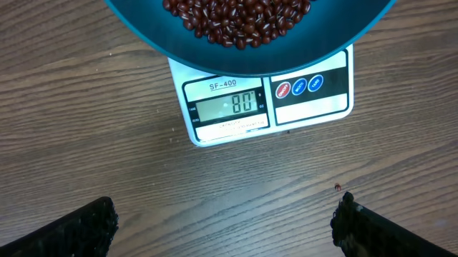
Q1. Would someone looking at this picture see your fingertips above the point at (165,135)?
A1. No.

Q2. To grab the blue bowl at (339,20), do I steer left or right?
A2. right

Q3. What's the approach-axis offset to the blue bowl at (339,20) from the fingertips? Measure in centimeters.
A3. 8.4cm ahead.

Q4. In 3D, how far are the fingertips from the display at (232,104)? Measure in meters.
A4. It measures 0.123m.

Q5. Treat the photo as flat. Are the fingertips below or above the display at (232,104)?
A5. The fingertips appear below the display at (232,104) in the photo.

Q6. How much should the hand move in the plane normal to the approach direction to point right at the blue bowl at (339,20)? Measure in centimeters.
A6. You'd move 6.7cm right and 7.0cm up.

